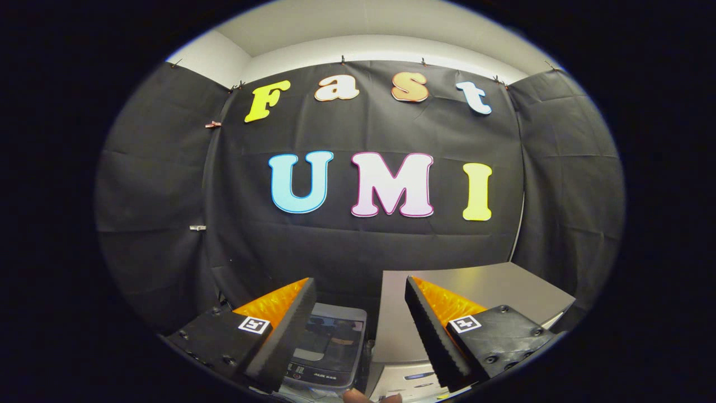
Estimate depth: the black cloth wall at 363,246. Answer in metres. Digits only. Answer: 0.807
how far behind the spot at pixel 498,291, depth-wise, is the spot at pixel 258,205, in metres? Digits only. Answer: 0.566
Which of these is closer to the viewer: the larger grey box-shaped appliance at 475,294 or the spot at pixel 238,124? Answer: larger grey box-shaped appliance at 475,294
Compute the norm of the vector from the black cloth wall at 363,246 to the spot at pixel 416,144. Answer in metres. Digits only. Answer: 0.594
